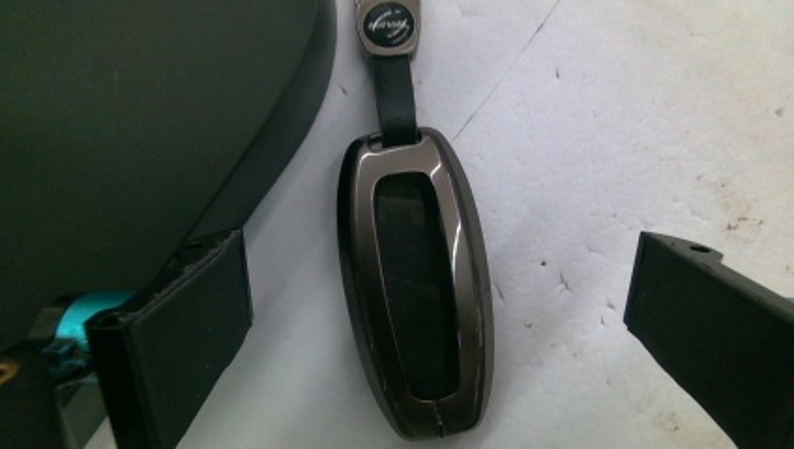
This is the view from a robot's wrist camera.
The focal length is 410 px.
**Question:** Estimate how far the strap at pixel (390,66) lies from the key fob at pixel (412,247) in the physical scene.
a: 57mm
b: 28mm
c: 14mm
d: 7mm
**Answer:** a: 57mm

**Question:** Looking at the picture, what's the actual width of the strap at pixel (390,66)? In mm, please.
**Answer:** 11mm

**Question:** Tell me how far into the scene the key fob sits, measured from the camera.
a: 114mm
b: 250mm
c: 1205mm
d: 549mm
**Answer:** a: 114mm

